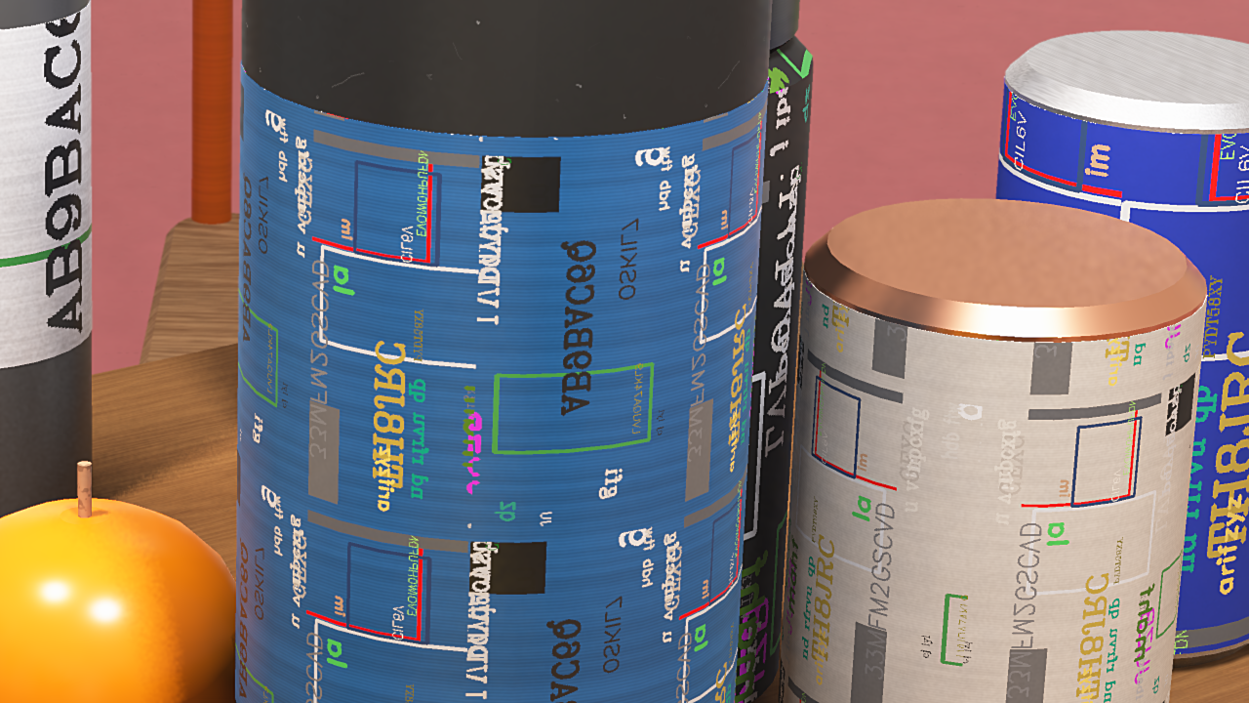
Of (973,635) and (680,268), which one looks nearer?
(680,268)

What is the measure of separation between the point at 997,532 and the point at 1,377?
0.251 meters

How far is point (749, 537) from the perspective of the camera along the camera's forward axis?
0.759 meters

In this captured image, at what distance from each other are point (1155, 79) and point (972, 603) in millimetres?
142

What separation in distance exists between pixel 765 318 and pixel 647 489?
0.112 m

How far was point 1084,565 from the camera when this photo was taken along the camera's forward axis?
0.700 m

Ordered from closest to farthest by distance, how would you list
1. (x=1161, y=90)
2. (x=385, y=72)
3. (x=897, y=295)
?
1. (x=385, y=72)
2. (x=897, y=295)
3. (x=1161, y=90)

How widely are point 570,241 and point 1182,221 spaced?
19.9cm

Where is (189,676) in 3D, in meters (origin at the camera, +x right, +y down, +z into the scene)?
(-0.078, 0.058, 0.700)

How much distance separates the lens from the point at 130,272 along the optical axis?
13.338 feet

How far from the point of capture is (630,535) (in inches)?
25.22

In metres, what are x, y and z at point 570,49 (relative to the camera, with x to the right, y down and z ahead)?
(-0.008, -0.047, 0.608)

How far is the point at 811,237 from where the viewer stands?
427.9 centimetres

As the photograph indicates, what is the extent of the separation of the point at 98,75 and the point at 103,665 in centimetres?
415.5

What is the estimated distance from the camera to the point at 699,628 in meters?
0.659

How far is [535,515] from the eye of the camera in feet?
2.075

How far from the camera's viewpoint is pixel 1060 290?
69.5cm

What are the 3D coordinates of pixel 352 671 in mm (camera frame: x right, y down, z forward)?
(-45, 53, 647)

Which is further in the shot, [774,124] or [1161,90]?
[1161,90]

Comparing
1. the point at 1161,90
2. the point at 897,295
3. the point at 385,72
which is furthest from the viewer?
the point at 1161,90

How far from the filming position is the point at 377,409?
2.067 ft

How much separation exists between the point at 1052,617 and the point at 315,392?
149 millimetres

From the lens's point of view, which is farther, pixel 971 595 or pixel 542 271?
pixel 971 595
